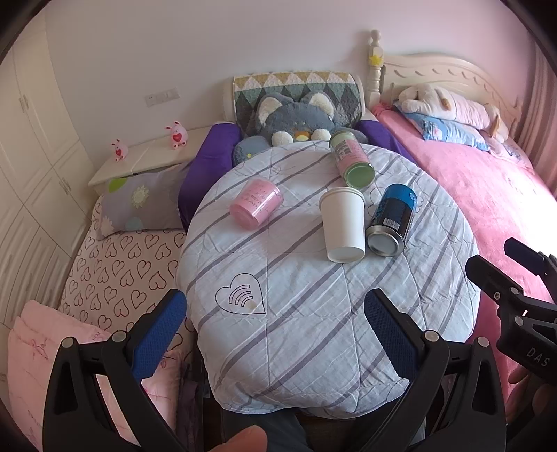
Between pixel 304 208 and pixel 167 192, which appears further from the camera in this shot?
pixel 167 192

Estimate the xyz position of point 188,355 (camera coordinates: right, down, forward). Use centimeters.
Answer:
(-29.1, 43.3, 59.9)

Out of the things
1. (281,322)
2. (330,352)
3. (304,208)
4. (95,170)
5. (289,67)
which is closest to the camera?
(330,352)

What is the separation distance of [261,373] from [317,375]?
0.065 meters

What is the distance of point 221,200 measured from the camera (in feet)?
1.311

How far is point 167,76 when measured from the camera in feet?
3.095

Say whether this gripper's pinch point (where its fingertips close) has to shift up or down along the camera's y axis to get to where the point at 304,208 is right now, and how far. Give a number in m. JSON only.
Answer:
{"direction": "up", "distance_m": 0.071}

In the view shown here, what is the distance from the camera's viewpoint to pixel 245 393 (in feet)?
0.771

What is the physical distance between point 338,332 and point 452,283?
7.98 inches

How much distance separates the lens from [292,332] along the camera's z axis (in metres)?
0.238

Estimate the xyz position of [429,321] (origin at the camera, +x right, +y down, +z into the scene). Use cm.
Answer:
(21.1, 12.6, 21.4)

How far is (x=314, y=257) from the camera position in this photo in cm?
30.3

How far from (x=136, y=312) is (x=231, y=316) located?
69.2 centimetres

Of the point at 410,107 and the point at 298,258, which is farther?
the point at 410,107

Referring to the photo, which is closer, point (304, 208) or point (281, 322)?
point (281, 322)

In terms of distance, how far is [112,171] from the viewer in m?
1.093

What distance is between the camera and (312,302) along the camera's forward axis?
0.854 feet

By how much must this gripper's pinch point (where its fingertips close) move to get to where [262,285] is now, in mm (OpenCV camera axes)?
(-15, 41, 151)

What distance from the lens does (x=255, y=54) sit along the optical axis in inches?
35.17

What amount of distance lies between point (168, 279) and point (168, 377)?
420 millimetres

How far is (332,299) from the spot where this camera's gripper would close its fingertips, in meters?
0.160

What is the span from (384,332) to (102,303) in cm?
108.8

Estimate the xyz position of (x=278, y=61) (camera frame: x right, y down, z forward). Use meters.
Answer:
(0.028, -0.931, 0.926)

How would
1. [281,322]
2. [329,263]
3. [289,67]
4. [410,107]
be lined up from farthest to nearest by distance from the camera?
[289,67] > [410,107] > [329,263] > [281,322]

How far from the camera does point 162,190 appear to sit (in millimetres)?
909

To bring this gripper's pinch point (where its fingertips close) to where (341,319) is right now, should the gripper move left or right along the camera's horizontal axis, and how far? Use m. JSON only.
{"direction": "right", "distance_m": 0.084}

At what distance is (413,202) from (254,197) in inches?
9.92
